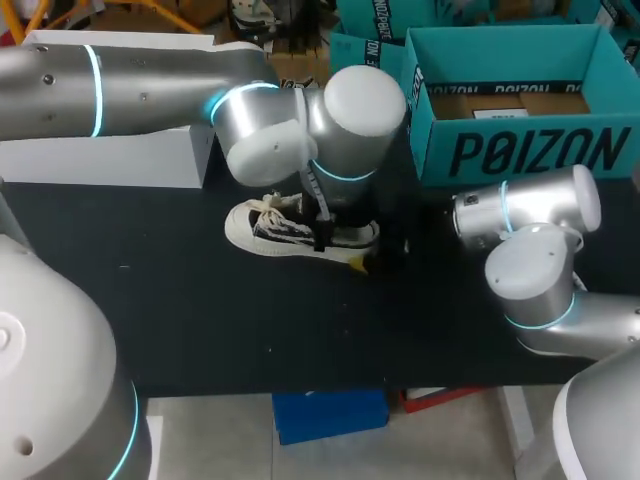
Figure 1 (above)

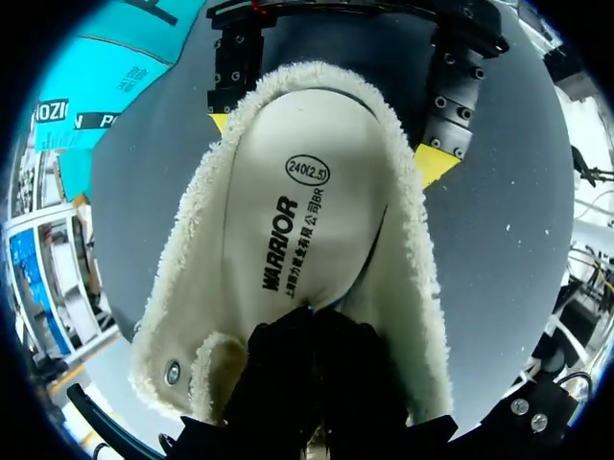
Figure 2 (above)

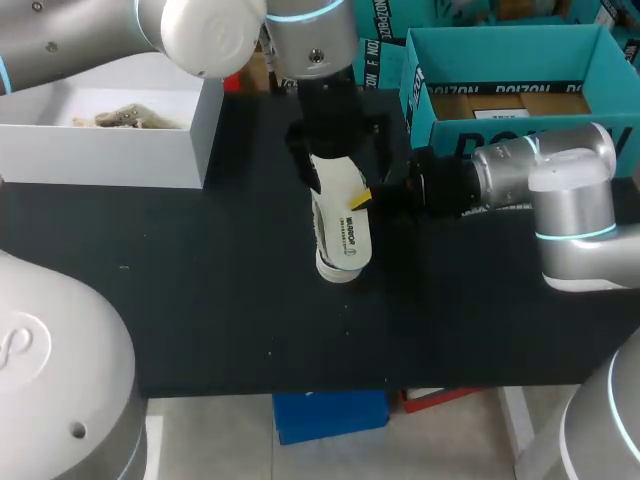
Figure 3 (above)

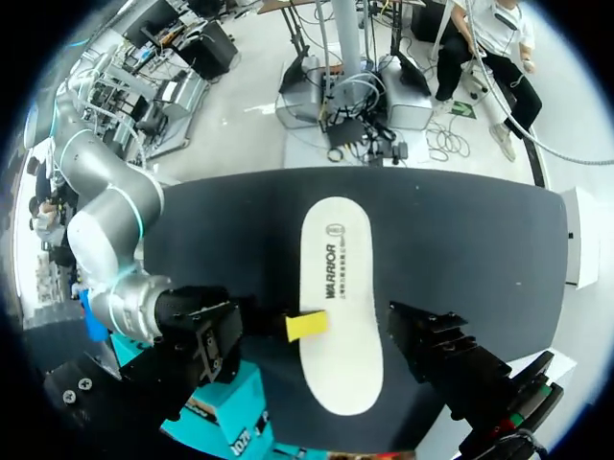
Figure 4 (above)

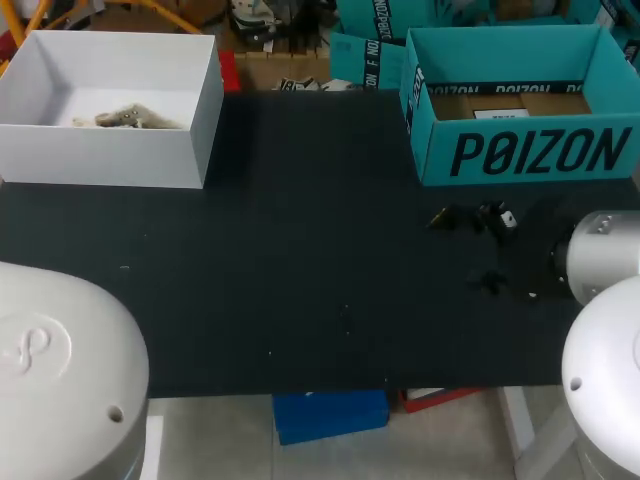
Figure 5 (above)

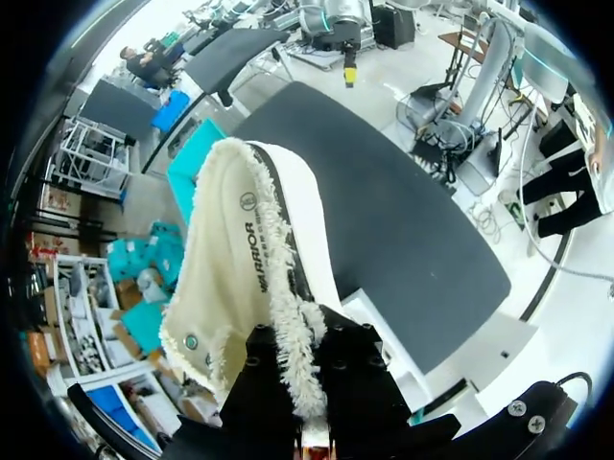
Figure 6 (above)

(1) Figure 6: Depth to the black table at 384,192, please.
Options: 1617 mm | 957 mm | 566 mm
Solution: 566 mm
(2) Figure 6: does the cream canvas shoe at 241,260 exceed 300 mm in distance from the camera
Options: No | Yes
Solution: No
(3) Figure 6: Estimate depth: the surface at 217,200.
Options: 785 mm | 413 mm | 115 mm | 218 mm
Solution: 115 mm
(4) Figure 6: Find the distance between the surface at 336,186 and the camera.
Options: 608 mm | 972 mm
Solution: 608 mm
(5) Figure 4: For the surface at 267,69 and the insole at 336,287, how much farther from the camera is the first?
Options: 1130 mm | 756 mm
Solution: 1130 mm
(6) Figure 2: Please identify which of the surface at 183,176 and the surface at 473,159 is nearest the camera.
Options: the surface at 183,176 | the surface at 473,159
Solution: the surface at 473,159
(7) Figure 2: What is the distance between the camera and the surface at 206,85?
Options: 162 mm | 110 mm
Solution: 110 mm
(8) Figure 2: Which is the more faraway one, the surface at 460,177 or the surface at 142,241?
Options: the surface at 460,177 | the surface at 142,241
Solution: the surface at 142,241
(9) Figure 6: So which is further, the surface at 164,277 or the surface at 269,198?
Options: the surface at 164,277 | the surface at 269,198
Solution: the surface at 164,277
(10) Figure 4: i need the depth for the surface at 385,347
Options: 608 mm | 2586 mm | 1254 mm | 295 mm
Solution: 295 mm
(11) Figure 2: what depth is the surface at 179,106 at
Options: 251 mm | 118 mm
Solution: 118 mm
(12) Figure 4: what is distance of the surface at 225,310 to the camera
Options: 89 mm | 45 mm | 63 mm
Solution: 89 mm
